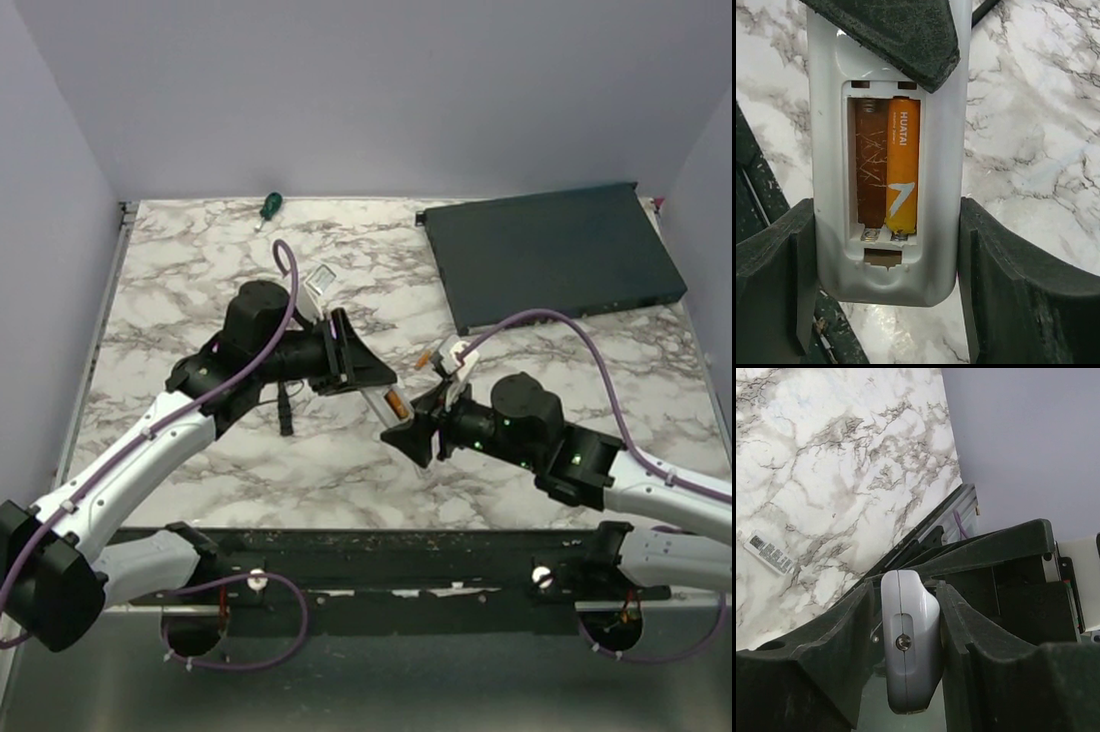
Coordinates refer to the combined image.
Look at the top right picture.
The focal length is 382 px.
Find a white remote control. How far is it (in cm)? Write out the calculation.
Position in the image: (888, 262)
Opposite edges: (810, 107), (965, 115)
Apparent span = sqrt((965 - 810)^2 + (115 - 107)^2) = 155 px
Real span: about 4.7 cm
Distance = focal length * real span / apparent span = 382 * 4.7 / 155 = 11.6 cm
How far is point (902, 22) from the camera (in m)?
0.095
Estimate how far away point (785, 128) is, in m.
0.417
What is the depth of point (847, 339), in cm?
31.8
